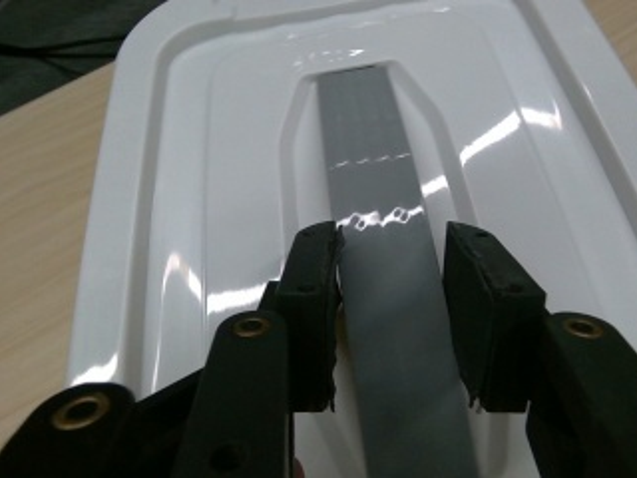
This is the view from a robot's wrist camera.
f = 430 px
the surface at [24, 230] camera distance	311 mm.
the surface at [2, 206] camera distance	324 mm.
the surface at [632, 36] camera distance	296 mm.
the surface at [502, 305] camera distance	69 mm.
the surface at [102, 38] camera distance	1408 mm.
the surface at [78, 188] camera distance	320 mm.
